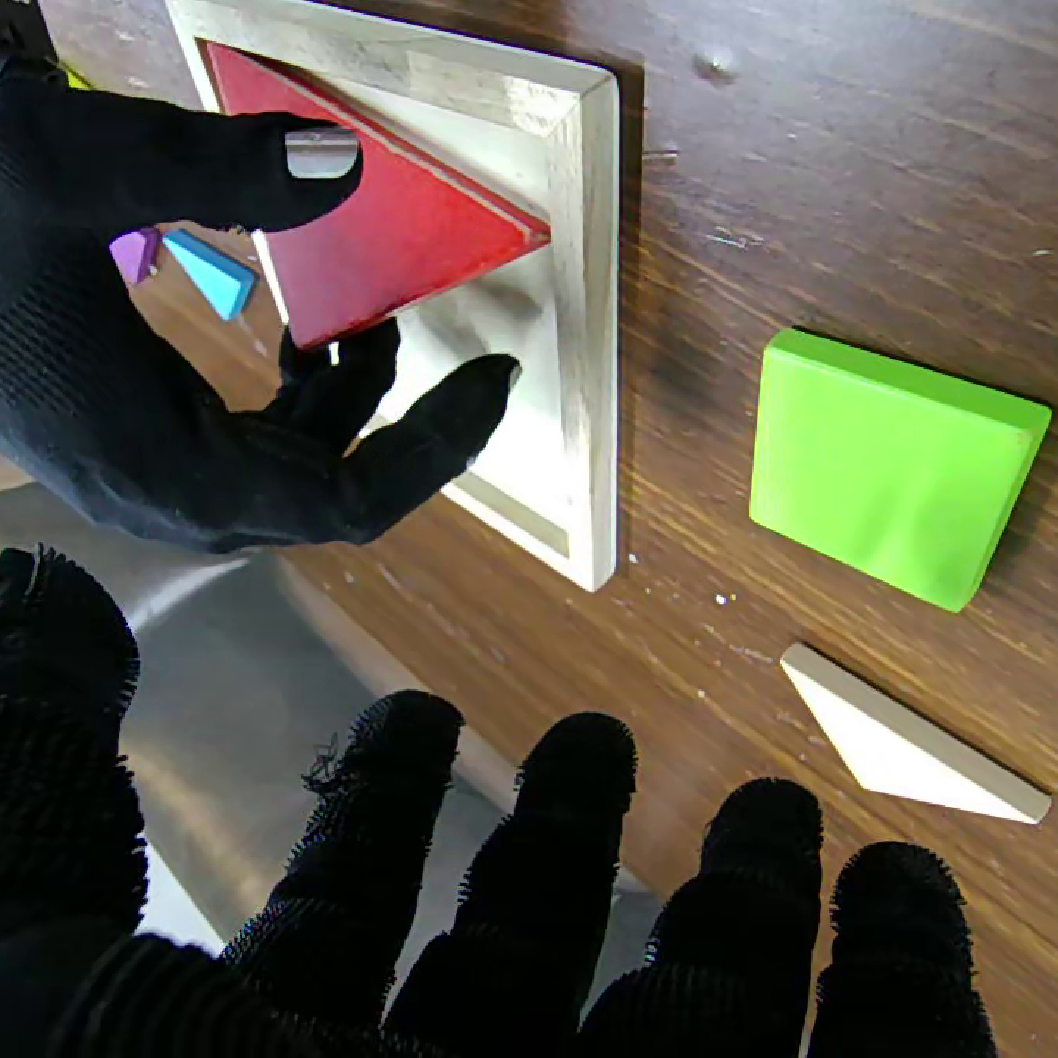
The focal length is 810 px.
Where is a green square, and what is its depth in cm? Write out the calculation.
Location: (894, 445)
Edge pixels: (759, 415), (1008, 512)
Apparent span = √((1008 - 759)² + (512 - 415)²) = 267 px
Actual span ≈ 4.9 cm
Distance from the camera = focal length · actual span / apparent span = 810 · 4.9 / 267 = 14.9 cm
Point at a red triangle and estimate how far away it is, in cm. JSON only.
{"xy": [423, 232], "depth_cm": 20.3}
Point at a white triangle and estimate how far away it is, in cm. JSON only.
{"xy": [913, 761], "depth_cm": 20.8}
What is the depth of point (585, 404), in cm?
21.2
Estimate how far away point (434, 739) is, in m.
0.13
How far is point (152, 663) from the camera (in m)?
0.65
